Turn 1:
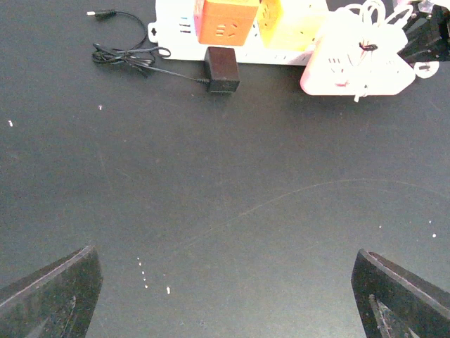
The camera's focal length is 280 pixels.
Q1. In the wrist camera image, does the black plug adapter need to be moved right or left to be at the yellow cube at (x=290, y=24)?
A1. Right

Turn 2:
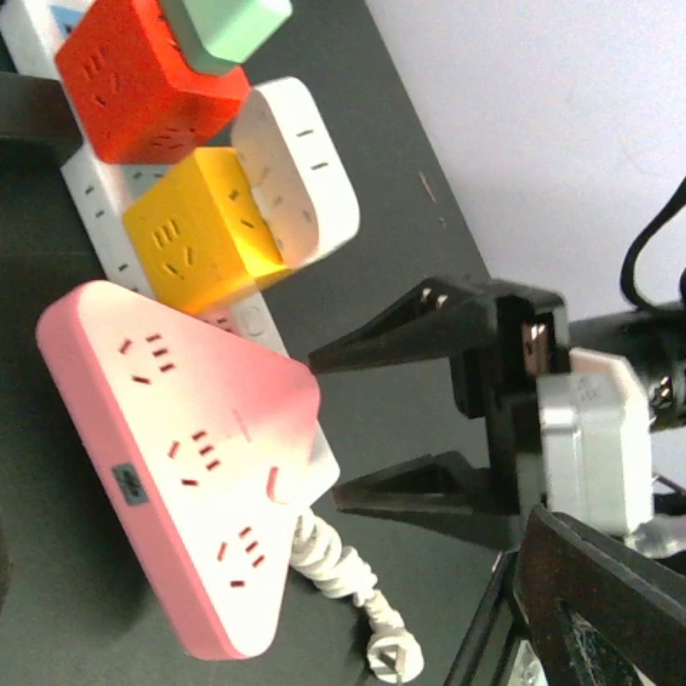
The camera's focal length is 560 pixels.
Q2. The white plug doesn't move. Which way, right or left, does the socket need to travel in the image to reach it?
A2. Right

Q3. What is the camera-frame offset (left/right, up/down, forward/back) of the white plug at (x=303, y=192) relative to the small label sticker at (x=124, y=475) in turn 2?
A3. Right by 6.4 cm, up by 10.1 cm, back by 0.4 cm

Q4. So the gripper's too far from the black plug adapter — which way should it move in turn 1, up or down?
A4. Up

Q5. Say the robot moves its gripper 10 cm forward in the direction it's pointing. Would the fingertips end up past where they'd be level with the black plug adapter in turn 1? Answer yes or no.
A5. No

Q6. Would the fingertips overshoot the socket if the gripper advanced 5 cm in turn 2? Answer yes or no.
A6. No

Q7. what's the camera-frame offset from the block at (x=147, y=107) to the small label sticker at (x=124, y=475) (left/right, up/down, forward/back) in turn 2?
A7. Left by 0.0 cm, down by 14.9 cm, back by 3.8 cm

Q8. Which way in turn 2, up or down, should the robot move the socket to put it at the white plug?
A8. Up

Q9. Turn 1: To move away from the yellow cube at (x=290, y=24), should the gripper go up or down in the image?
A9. Down

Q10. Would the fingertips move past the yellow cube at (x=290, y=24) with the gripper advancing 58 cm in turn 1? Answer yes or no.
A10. Yes

